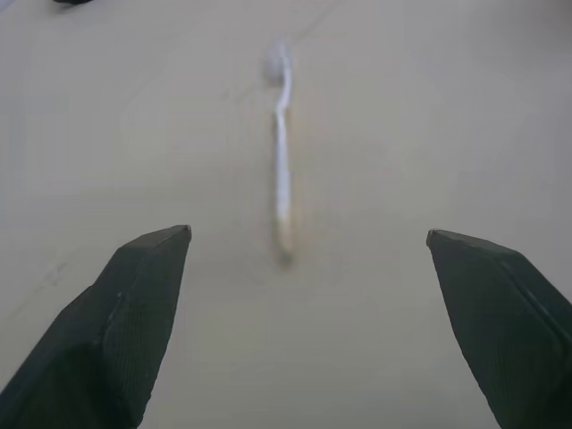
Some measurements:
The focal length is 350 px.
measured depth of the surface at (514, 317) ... 6.5 centimeters.
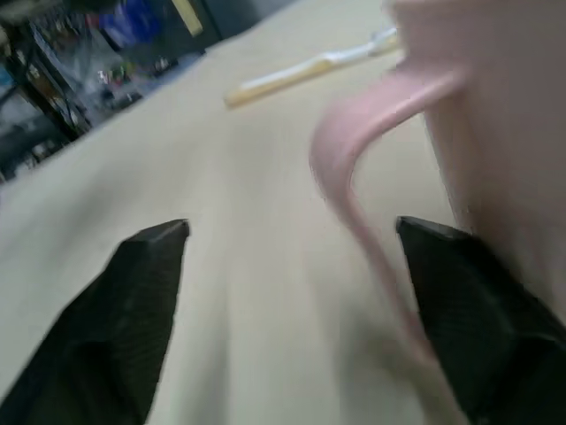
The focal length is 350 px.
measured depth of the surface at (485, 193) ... 6.8 centimeters.
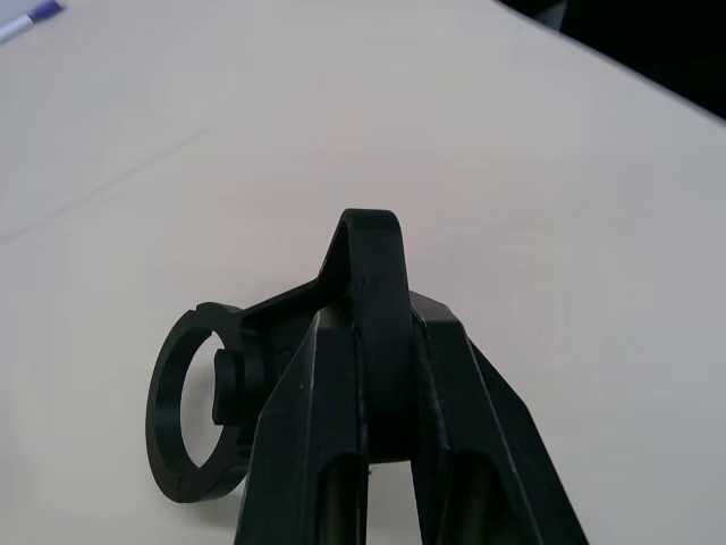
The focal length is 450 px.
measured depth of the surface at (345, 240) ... 9.7 centimeters.
